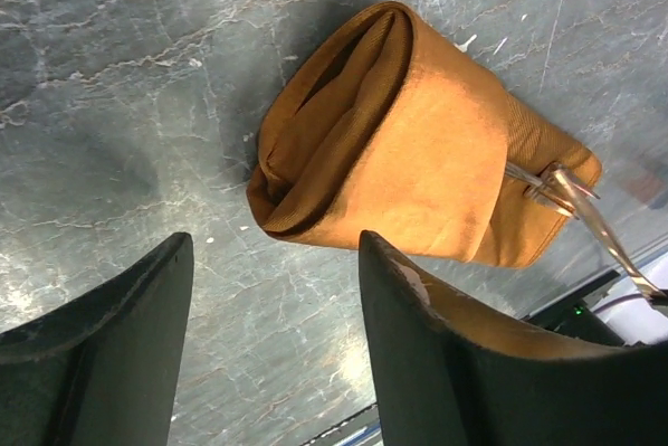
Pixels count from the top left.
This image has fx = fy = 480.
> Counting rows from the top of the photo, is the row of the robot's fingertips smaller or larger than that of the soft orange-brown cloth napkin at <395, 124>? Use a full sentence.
The row number is larger for the robot's fingertips.
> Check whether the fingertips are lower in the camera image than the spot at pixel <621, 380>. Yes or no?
No.
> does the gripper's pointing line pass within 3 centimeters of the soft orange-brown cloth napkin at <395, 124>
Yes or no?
no
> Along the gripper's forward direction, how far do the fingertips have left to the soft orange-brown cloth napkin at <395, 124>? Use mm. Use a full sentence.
Counting only the direction the gripper points, the soft orange-brown cloth napkin at <395, 124> is ahead of the jaw tips by 20 millimeters.
